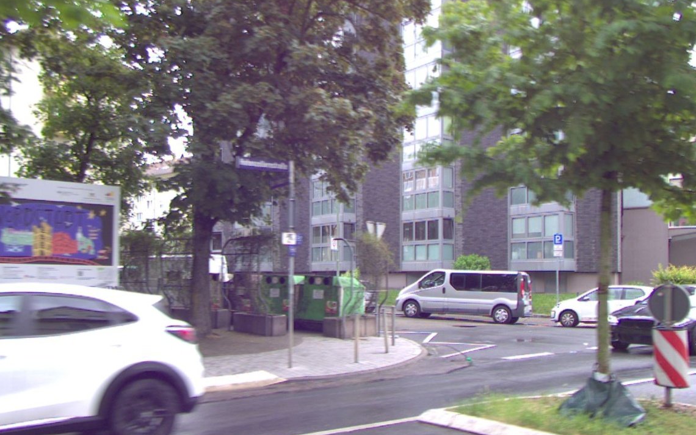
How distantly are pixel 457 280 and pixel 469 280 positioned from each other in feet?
1.50

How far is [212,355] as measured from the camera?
582 centimetres

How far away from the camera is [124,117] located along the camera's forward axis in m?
10.4

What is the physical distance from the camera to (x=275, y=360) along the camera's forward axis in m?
10.6

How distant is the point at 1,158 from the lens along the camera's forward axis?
145 ft

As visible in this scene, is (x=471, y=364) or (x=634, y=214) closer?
(x=471, y=364)

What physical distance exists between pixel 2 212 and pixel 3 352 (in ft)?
24.2

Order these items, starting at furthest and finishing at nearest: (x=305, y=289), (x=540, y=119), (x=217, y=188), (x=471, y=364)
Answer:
(x=305, y=289), (x=217, y=188), (x=471, y=364), (x=540, y=119)

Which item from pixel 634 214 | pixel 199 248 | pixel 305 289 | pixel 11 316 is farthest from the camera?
pixel 634 214

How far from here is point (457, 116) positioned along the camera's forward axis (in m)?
6.38

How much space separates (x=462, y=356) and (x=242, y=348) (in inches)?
172

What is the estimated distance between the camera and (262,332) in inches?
575

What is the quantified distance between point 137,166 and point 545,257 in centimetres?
1937

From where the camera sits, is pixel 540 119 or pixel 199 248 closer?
pixel 540 119

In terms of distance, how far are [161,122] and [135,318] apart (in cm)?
605

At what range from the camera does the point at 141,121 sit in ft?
34.2

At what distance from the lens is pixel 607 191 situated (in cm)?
619

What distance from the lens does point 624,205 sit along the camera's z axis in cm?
3212

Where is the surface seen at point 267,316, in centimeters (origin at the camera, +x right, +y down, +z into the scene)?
(-209, 245, 1525)

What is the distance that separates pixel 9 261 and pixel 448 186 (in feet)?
81.6

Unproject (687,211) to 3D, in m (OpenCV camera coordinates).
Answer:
(3.83, -0.04, 7.25)

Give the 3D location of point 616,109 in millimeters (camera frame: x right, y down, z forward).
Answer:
(2239, -859, 5374)
